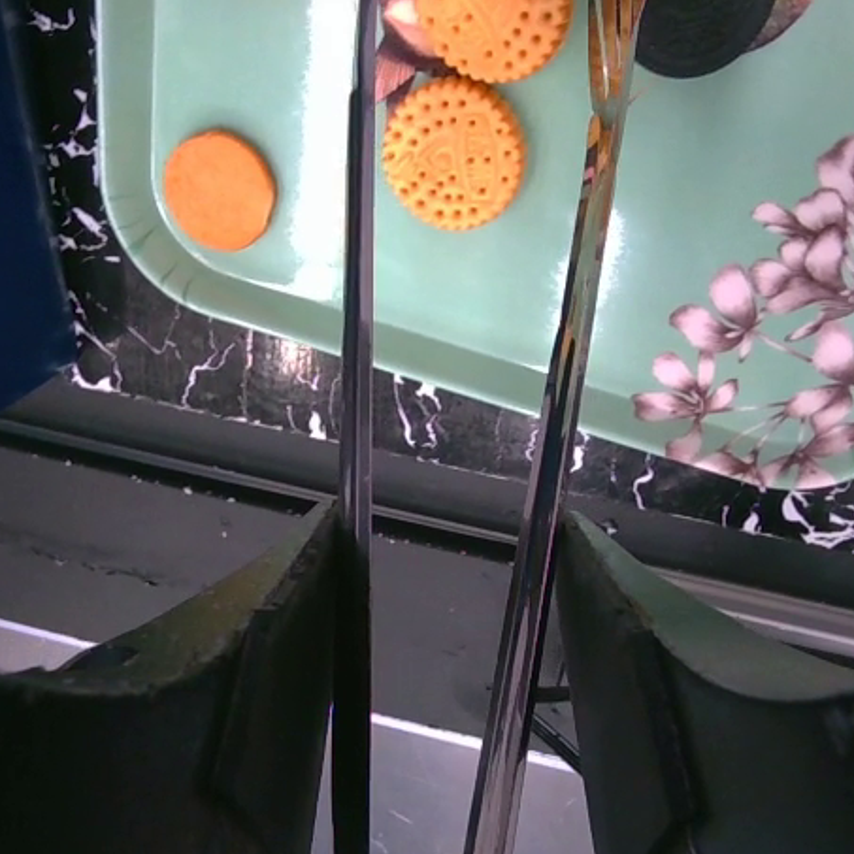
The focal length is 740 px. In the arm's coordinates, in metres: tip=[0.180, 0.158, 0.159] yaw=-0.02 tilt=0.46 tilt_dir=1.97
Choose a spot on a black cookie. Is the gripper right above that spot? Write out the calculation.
Black cookie: pixel (706, 14)
Going straight down, the gripper lands at: (530, 310)
Offset right in the picture ≈ 0.049 m
Offset up in the picture ≈ 0.096 m
Picture right, in the arm's axes = (cos(yaw), sin(yaw)) = (cos(-0.02), sin(-0.02)) = (1.000, -0.020)
Picture up, in the arm's axes = (-sin(yaw), cos(yaw)) = (0.020, 1.000)
Move = offset right · picture right + offset up · picture up = 0.049 · (1.000, -0.020) + 0.096 · (0.020, 1.000) = (0.051, 0.095) m
Goal = tip + move = (0.180, 0.158) + (0.051, 0.095) = (0.231, 0.253) m
Distance to move = √(0.051² + 0.095²) = 0.108 m
Lined up (within 0.02 m)? 0.108 ≥ 0.02, so no
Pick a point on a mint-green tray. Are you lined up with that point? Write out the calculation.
Mint-green tray: pixel (756, 391)
Going straight down, the gripper lands at: (530, 310)
Offset right in the picture ≈ 0.086 m
Offset up in the picture ≈ -0.027 m
Picture right, in the arm's axes = (cos(yaw), sin(yaw)) = (cos(-0.02), sin(-0.02)) = (1.000, -0.020)
Picture up, in the arm's axes = (-sin(yaw), cos(yaw)) = (0.020, 1.000)
Move = offset right · picture right + offset up · picture up = 0.086 · (1.000, -0.020) + (-0.027) · (0.020, 1.000) = (0.085, -0.029) m
Goal = tip + move = (0.180, 0.158) + (0.085, -0.029) = (0.265, 0.129) m
Distance to move = √(0.085² + (-0.029)²) = 0.090 m
Lined up (within 0.02 m)? 0.090 ≥ 0.02, so no
